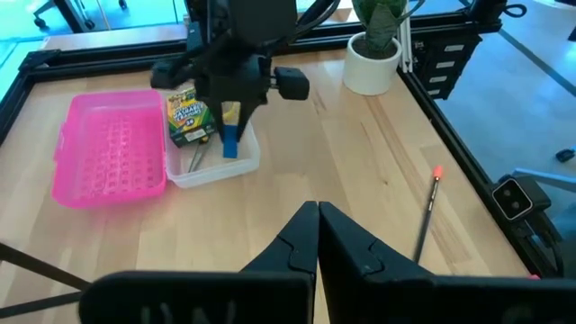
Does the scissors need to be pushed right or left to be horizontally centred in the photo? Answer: Right.
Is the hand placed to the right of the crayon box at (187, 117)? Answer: Yes.
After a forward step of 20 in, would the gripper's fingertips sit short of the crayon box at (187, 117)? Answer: No.
